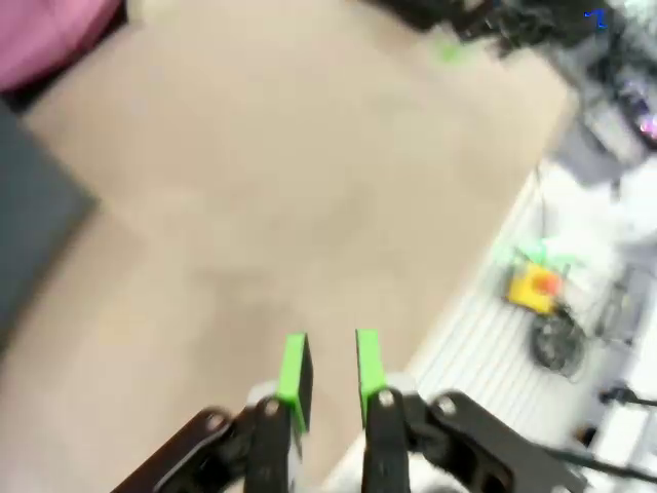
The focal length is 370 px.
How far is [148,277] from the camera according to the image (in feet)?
1.22

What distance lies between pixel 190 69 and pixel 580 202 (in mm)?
694

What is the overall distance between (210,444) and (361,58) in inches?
20.35

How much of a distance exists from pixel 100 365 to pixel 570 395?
874 mm

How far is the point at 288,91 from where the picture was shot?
44.4cm

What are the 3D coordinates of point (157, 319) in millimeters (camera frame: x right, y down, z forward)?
(-185, 72, 367)

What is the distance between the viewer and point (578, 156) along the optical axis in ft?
5.92

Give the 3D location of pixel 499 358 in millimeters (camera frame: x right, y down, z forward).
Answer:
(316, 198, 625)

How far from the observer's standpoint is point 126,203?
0.38m

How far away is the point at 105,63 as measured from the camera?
1.271ft

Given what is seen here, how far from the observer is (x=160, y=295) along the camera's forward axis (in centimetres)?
37.2

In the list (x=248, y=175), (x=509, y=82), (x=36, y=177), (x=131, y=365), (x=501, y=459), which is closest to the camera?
(x=501, y=459)

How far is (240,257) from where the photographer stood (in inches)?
15.78

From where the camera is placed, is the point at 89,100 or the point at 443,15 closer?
the point at 89,100

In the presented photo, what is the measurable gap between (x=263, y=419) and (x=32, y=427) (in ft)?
1.39

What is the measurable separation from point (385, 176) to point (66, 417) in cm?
48.7

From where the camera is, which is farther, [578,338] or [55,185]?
[578,338]

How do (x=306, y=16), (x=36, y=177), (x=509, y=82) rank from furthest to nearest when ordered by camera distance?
1. (x=509, y=82)
2. (x=306, y=16)
3. (x=36, y=177)

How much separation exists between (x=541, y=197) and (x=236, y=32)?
643mm

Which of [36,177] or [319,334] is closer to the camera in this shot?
[36,177]

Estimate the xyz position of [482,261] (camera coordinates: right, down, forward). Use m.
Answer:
(0.210, 0.012, 0.481)

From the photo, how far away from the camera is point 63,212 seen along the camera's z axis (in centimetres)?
29.5

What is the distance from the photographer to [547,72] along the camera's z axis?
0.59 metres
